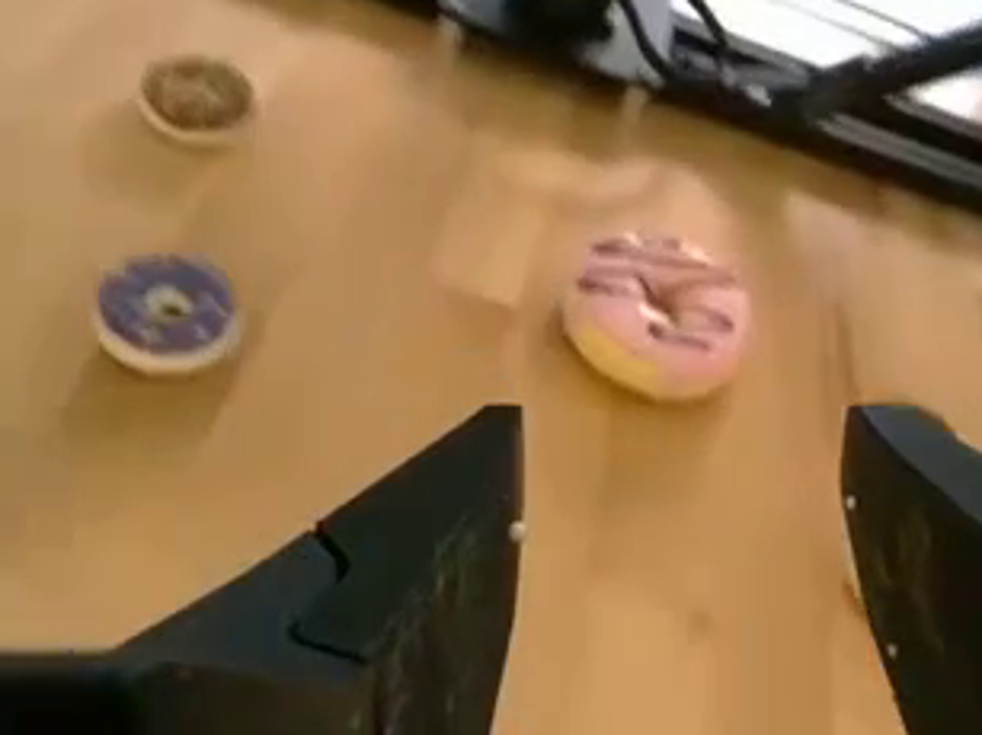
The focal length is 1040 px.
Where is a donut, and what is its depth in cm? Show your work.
Position in the image: (654, 298)
Opposite edges: (576, 275), (739, 356)
Span in the image = √((739 - 576)² + (356 - 275)²) = 182 px
True span ≈ 7.5 cm
Distance from the camera = focal length · true span / span in the image = 1040 · 7.5 / 182 = 42.9 cm
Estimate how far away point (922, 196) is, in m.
0.610
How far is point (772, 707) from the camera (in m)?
0.353
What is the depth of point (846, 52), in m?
0.682
